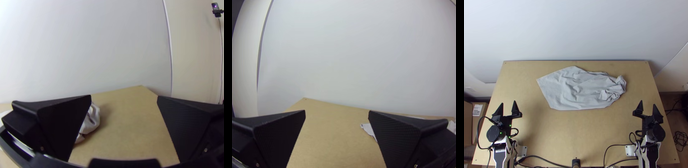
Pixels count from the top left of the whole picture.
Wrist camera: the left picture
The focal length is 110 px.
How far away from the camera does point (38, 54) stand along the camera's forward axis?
1.629 ft

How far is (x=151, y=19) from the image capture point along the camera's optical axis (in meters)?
0.549

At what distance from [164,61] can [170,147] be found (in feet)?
1.932

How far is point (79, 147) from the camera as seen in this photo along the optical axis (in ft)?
0.747

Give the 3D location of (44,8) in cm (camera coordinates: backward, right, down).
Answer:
(-41.9, -42.4, -42.5)

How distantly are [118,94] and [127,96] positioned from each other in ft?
0.196

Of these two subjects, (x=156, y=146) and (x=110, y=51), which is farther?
(x=110, y=51)

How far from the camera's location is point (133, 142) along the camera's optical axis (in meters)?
0.226

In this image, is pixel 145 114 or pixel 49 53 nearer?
pixel 145 114

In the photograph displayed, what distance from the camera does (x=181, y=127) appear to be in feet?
0.199

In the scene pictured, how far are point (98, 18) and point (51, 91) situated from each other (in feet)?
1.635

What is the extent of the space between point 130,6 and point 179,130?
0.670 m

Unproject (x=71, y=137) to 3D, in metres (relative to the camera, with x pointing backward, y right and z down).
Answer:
(-0.073, -0.032, 0.043)

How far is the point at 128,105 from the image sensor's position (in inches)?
15.97

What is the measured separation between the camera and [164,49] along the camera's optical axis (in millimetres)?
618

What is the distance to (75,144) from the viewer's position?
0.237 metres

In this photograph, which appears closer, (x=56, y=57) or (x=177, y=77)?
(x=56, y=57)
